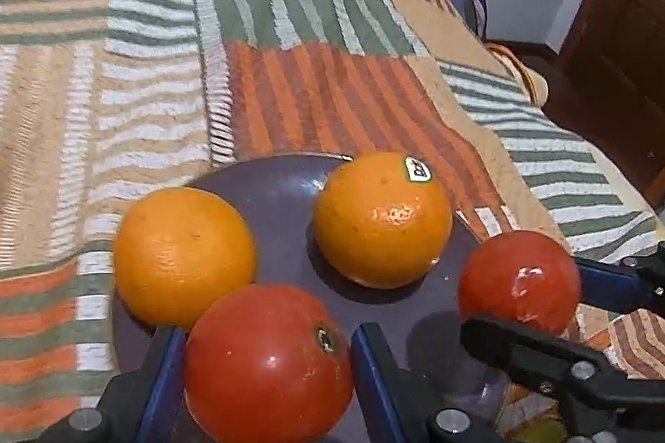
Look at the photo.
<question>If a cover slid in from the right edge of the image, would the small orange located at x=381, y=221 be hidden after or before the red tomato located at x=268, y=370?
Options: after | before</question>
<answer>before</answer>
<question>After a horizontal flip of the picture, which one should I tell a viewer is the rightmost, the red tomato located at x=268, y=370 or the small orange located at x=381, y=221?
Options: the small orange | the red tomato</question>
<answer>the red tomato</answer>
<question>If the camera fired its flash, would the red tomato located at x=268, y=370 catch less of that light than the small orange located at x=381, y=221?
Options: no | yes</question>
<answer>no</answer>
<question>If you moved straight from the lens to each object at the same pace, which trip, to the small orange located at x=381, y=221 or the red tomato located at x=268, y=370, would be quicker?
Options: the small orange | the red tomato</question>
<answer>the red tomato</answer>
